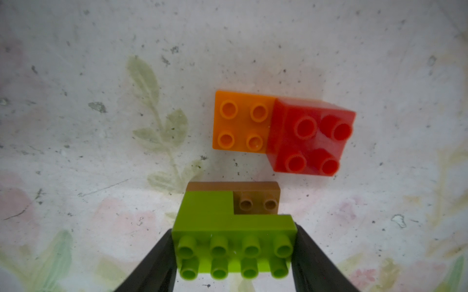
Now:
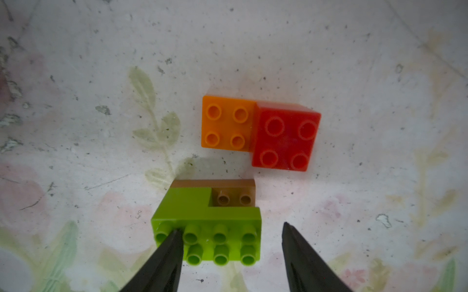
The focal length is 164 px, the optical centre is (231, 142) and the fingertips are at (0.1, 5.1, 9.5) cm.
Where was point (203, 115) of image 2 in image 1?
[216, 114]
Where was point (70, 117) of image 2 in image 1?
[58, 115]
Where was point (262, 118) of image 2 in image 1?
[289, 118]
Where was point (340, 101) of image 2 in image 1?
[365, 97]
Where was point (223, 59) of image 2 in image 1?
[239, 48]
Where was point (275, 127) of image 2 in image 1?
[305, 129]
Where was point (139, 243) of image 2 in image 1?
[141, 251]
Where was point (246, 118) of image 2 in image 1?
[266, 116]
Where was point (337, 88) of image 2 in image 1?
[364, 83]
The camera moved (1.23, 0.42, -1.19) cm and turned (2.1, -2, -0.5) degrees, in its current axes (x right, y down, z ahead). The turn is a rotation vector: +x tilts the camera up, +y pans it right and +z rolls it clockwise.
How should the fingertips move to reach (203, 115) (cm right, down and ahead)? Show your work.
Same point in image 1: (216, 114)
Lens distortion: small
Without the rotation = (216, 114) rotated by (-2.1, 2, 0.5) degrees = (222, 120)
Parallax in x = 222 - 203 = 19 px
Pixels from centre = 222 - 231 = -9 px
Depth = (focal length * move right - pixels from centre * move ahead) / parallax = (164 * 1.23 - (-9) * (-1.19)) / 19 = (201.72 - 10.71) / 19 = 191.01 / 19 = 10.1 cm
Right of the camera: about -1.7 cm
Down from the camera: about -1.5 cm
From the fingertips = (right, down, depth) - fingertips = (-1.7, -1.5, 10.1) - (0.1, 5.1, 9.5) = (-1.8, -6.6, 0.6) cm
Between the fingers? no
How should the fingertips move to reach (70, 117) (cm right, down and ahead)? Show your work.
Same point in image 1: (58, 115)
Lens distortion: small
Without the rotation = (58, 115) rotated by (-2.1, 2, 0.5) degrees = (71, 121)
Parallax in y = 121 - 117 = 4 px, too small to triangulate
Depth by eye: about 11.4 cm
Right of the camera = (x - centre x) * depth / focal length = (70 - 231) * 11.4 / 164 = -11.2 cm
Down from the camera = (y - centre y) * depth / focal length = (117 - 142) * 11.4 / 164 = -1.7 cm
From the fingertips = (right, down, depth) - fingertips = (-11.2, -1.7, 11.4) - (0.1, 5.1, 9.5) = (-11.3, -6.8, 1.9) cm
Between the fingers? no
